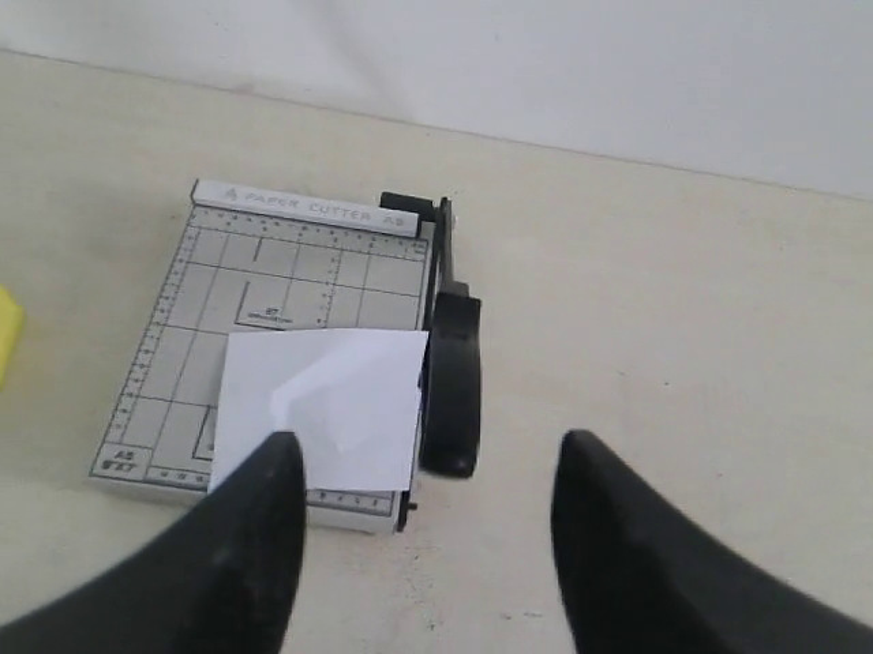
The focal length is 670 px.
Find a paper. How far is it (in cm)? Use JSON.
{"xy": [334, 387], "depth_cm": 41.8}
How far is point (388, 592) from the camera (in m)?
0.399
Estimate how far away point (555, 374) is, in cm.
48.7
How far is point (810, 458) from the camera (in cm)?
47.0
